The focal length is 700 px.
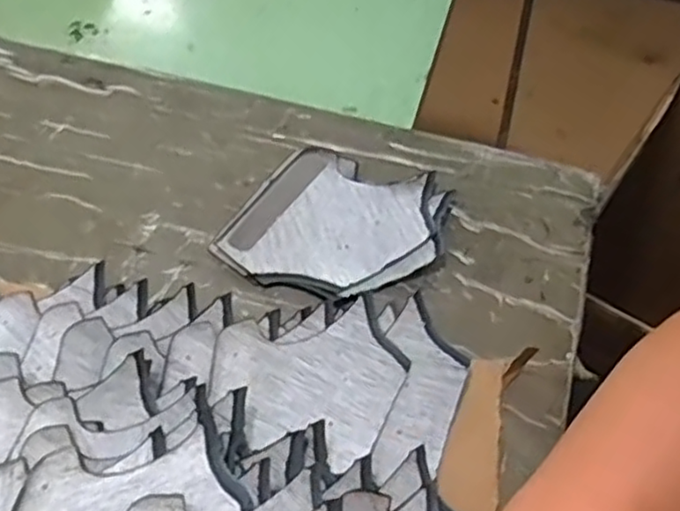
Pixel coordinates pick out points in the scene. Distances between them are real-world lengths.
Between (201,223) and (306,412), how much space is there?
15.7 centimetres

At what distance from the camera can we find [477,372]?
413 mm

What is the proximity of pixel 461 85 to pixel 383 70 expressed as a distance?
1285 mm

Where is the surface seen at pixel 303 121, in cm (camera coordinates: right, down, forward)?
(-2.7, -9.8, 50.9)

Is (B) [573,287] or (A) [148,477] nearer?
(A) [148,477]

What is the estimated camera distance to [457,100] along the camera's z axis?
6.119 ft

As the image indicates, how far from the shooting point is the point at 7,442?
362 millimetres

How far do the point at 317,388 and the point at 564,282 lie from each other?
0.175m

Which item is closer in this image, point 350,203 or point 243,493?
point 243,493

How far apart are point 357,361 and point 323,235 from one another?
3.71 inches

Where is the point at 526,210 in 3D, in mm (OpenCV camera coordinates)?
(126, -31, 472)

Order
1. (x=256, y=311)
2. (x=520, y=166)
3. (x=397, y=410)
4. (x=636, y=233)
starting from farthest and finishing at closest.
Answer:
(x=636, y=233) > (x=520, y=166) > (x=256, y=311) > (x=397, y=410)

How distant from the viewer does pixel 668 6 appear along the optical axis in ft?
5.902

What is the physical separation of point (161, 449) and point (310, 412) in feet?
0.282

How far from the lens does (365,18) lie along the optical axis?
2.099ft

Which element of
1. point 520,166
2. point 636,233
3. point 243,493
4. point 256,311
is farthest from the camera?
point 636,233

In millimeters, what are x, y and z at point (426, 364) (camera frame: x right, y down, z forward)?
(51, 63, 407)

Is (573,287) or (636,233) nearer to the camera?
(573,287)

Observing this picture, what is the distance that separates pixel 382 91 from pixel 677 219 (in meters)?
0.484

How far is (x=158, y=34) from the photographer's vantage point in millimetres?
623

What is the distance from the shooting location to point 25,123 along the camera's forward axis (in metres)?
0.503

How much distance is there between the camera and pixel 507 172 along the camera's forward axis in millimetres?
486

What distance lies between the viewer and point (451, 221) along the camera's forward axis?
0.472 meters
